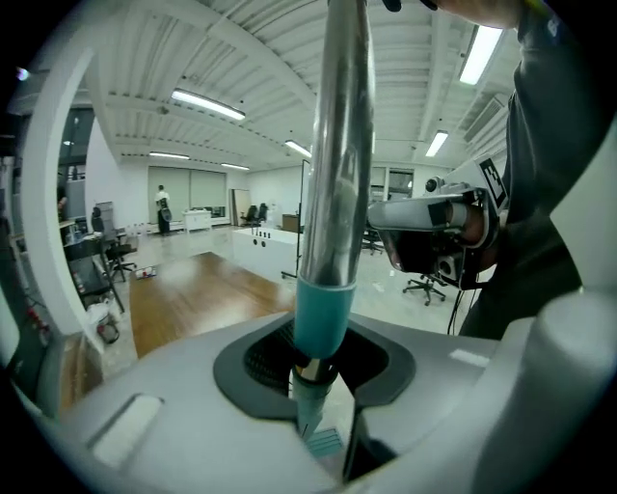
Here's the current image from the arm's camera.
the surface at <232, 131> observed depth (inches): 99.0
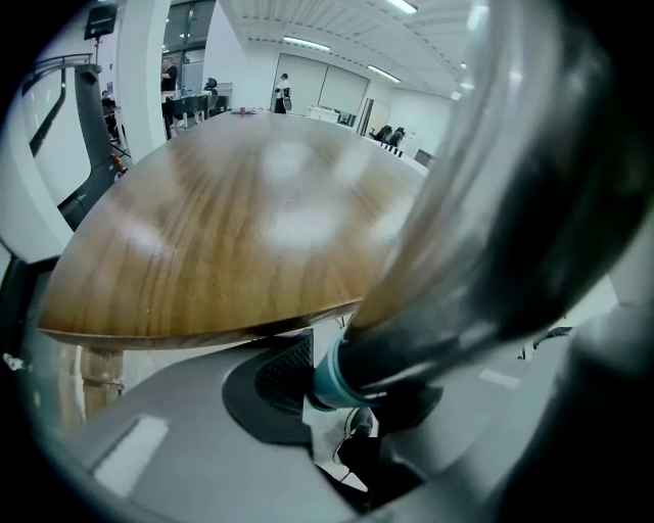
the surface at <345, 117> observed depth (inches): 196.0
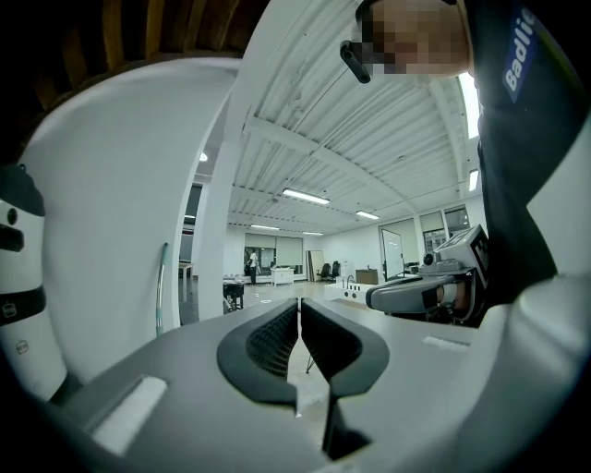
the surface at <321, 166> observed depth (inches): 95.6
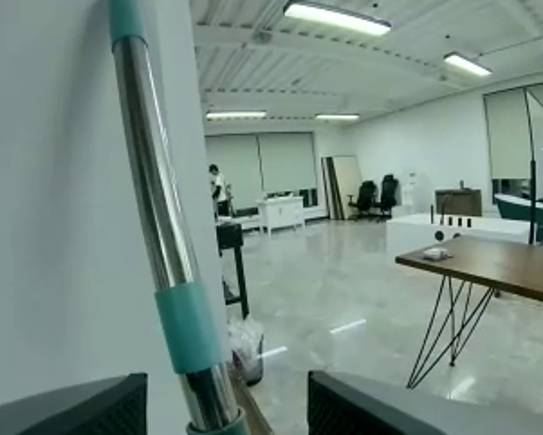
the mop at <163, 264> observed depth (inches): 4.4
